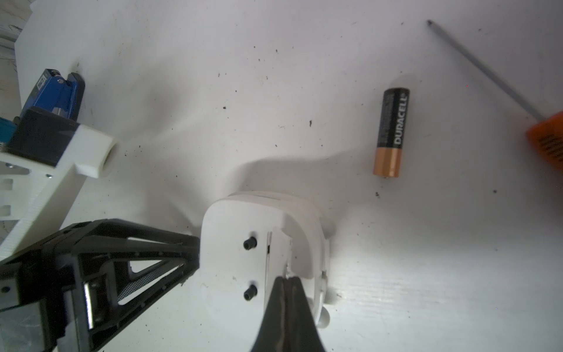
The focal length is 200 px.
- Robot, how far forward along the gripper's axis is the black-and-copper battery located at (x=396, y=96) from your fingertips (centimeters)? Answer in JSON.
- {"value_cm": 5.7}
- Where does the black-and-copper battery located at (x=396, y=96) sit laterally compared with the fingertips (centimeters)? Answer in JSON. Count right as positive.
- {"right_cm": 6.3}
